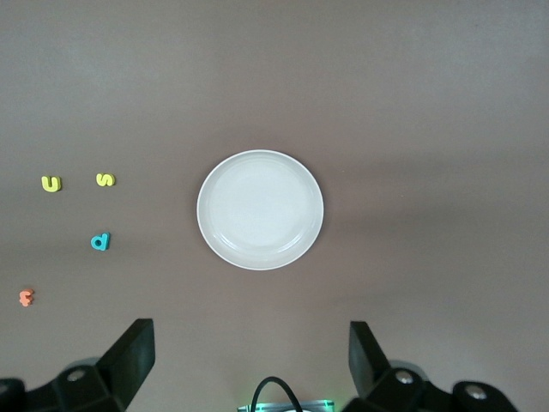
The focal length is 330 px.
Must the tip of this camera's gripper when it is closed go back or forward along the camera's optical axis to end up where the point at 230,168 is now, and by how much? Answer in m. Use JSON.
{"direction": "forward", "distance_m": 0.346}

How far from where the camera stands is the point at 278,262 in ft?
1.83

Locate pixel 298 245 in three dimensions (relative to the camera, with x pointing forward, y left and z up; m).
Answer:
(0.552, -0.037, -0.064)

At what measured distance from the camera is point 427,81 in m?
0.49

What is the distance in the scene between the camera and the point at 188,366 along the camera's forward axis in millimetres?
639

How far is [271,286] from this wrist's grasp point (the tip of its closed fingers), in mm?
432

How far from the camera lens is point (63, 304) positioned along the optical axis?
59.0cm

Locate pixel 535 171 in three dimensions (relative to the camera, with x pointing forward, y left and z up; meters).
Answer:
(0.536, -0.423, 0.059)

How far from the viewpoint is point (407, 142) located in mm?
516

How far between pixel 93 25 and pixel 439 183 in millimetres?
567

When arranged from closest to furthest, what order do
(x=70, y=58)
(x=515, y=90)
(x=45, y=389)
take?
(x=45, y=389) < (x=70, y=58) < (x=515, y=90)

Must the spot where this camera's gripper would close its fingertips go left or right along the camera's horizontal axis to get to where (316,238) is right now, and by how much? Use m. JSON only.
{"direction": "right", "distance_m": 0.075}

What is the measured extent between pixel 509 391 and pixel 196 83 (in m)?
0.84

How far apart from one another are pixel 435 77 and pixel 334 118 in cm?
16.0

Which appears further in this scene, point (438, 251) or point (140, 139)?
point (438, 251)

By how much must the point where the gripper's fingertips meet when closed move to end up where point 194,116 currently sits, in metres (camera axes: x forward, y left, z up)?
(0.331, 0.112, 0.196)

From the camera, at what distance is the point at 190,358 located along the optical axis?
633 millimetres

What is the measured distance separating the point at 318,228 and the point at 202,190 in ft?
0.64

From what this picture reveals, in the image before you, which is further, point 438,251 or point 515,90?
point 438,251

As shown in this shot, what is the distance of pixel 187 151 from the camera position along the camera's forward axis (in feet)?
1.68

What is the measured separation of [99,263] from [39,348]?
22.6cm

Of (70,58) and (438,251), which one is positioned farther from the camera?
(438,251)

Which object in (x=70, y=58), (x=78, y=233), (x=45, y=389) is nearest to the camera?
(x=45, y=389)

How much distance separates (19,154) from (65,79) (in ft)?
0.46

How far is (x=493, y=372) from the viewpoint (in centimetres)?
66.0

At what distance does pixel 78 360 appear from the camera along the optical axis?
62.9cm

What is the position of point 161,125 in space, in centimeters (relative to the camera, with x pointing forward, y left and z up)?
(49.8, 17.3, 12.3)
